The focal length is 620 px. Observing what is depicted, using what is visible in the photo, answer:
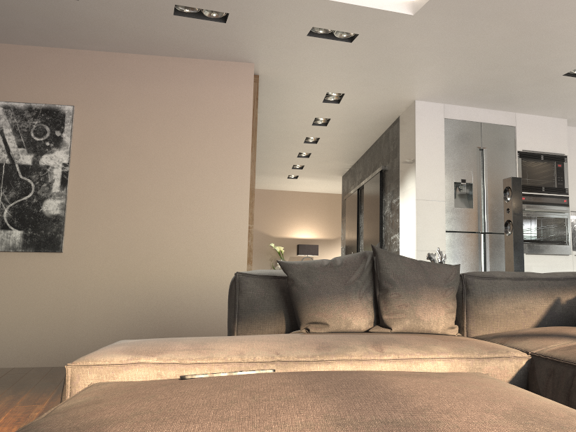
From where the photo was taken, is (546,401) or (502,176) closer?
(546,401)

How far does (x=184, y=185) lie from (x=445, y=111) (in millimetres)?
2796

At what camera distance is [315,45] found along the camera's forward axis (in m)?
4.87

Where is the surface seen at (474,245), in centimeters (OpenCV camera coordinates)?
(190, 31, 615)

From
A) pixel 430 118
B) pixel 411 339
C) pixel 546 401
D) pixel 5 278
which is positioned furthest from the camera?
pixel 430 118

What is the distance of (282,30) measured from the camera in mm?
4612

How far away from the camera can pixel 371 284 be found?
2.69 metres

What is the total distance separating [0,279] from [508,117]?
4.96m

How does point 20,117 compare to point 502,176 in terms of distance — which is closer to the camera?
point 20,117

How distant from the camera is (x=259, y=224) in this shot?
12.5 m

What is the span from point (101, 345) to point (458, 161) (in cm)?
372

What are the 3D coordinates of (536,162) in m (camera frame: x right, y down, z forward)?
(2.72, -0.58, 6.44)

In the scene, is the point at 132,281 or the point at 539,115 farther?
the point at 539,115

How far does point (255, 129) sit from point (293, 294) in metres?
3.12

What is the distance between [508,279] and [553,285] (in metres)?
0.23

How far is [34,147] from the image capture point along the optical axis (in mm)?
5132

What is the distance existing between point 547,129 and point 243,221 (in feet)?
11.9

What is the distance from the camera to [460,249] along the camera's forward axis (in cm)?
611

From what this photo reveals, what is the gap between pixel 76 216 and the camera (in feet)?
16.8

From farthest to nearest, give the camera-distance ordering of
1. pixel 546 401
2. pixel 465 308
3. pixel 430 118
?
pixel 430 118
pixel 465 308
pixel 546 401

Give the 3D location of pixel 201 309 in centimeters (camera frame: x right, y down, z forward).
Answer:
(-67, 74, 511)

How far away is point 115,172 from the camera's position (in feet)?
17.0

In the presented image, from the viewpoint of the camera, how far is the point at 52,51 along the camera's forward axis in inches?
207
